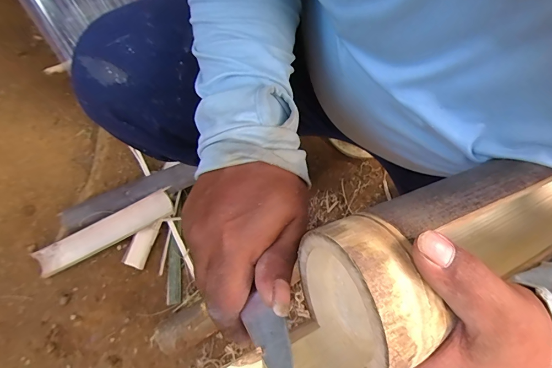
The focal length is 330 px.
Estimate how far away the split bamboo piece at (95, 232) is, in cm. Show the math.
Edges: (40, 266), (171, 200)
Physical span ≈ 34.7 cm
Span in pixels = √((171 − 40)² + (266 − 200)²) = 147 px
Distance from the camera = focal length × physical span / span in pixels = 330 × 34.7 / 147 = 77.9 cm
